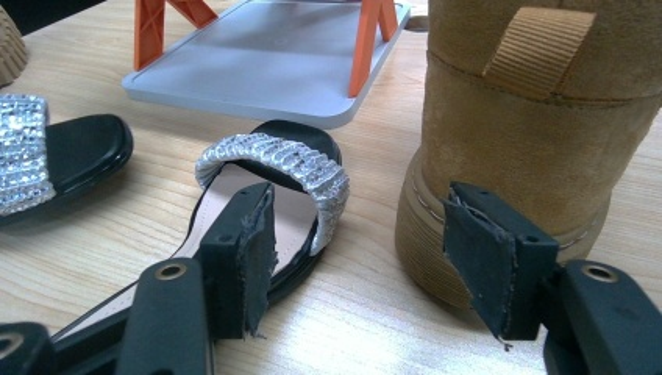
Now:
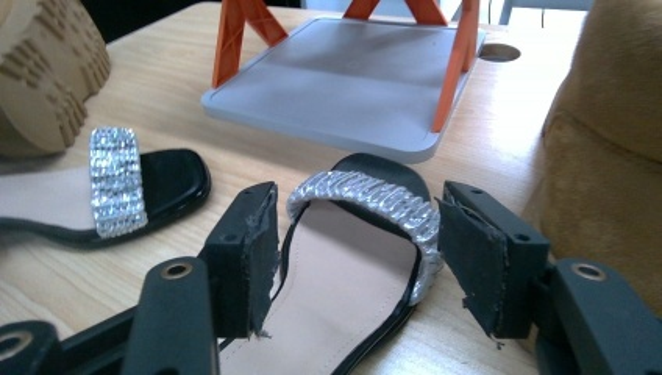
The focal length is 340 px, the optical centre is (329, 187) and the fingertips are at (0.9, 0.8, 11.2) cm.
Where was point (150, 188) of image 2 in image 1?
[59, 157]
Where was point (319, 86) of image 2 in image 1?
[244, 63]
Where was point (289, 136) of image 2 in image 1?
[211, 112]
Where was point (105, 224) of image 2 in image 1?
[0, 197]
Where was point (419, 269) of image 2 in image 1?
[317, 220]
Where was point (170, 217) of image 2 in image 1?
[84, 187]
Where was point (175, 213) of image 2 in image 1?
[89, 182]
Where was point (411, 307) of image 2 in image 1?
[312, 257]
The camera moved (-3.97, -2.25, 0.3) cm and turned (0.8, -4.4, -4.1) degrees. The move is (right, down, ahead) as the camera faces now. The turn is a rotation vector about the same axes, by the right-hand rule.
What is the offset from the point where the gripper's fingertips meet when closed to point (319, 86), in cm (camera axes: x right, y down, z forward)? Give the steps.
Same point in image 1: (244, 63)
Lens distortion: small
Corrected for the turn = (244, 63) rotated by (-0.8, 4.4, 4.1) degrees = (280, 65)
Parallax in x = 280 - 319 = -39 px
Pixels from centre = 280 - 329 = -49 px
Depth = (focal length * move right - pixels from centre * move ahead) / parallax = (340 * (-3.97) - (-49) * 0.3) / (-39) = (-1349.8 - (-14.7)) / (-39) = -1335.1 / (-39) = 34.2 cm
Right of the camera = (x - centre x) * depth / focal length = (319 - 329) * 34.2 / 340 = -1.0 cm
Down from the camera = (y - centre y) * depth / focal length = (86 - 187) * 34.2 / 340 = -10.2 cm
From the fingertips = (right, down, depth) - fingertips = (-1.0, -10.2, 34.2) - (0.9, 0.8, 11.2) = (-1.9, -11.0, 23.0) cm
Between the fingers? no
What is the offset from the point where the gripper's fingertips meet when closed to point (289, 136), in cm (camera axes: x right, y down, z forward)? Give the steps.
Same point in image 1: (211, 112)
Lens distortion: small
Corrected for the turn = (211, 112) rotated by (-0.8, 4.4, 4.1) degrees = (245, 111)
Parallax in x = 245 - 289 = -44 px
Pixels from centre = 245 - 329 = -84 px
Depth = (focal length * move right - pixels from centre * move ahead) / parallax = (340 * (-3.97) - (-84) * 0.3) / (-44) = (-1349.8 - (-25.2)) / (-44) = -1324.6 / (-44) = 30.1 cm
Right of the camera = (x - centre x) * depth / focal length = (289 - 329) * 30.1 / 340 = -3.5 cm
Down from the camera = (y - centre y) * depth / focal length = (136 - 187) * 30.1 / 340 = -4.5 cm
From the fingertips = (right, down, depth) - fingertips = (-3.5, -4.5, 30.1) - (0.9, 0.8, 11.2) = (-4.4, -5.3, 18.9) cm
Between the fingers? no
